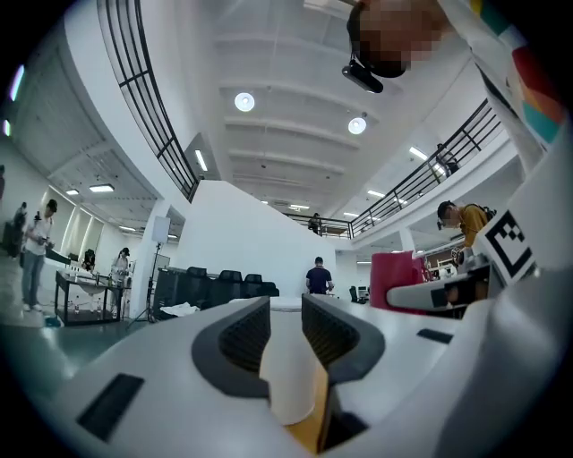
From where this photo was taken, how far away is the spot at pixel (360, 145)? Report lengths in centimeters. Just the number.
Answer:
541
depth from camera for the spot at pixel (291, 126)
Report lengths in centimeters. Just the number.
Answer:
487
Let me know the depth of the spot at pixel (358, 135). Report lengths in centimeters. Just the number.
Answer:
493
